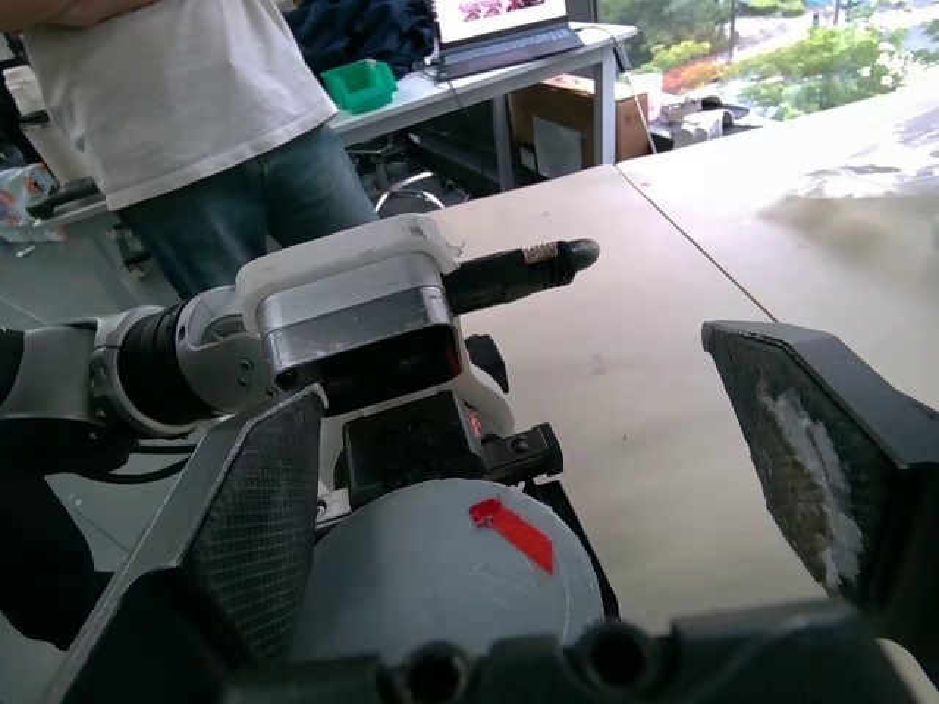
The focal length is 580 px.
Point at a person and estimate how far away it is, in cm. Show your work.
Pixel: (191, 87)
Endpoints: (93, 164), (298, 45)
Apparent size = sqrt((298 - 93)^2 + (164 - 45)^2) = 237 px
Real size: about 39.4 cm
Depth = focal length * real size / apparent size = 580 * 39.4 / 237 = 96.4 cm
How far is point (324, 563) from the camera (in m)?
0.10
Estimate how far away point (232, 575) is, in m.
0.07
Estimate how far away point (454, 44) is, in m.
1.37
